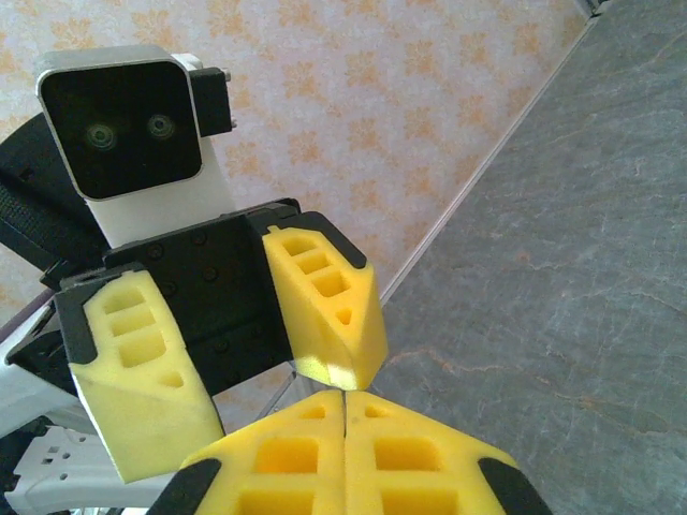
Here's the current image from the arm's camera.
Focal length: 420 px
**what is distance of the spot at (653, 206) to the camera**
376 millimeters or so.

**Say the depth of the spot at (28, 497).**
The camera is 455 millimeters from the spot at (28, 497).

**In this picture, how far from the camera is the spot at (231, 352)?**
I'd estimate 172 millimeters.

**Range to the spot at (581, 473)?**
308 millimeters.

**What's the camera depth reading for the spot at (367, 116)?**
About 653 millimeters from the camera.

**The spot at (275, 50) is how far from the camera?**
Somewhere near 590 millimeters.

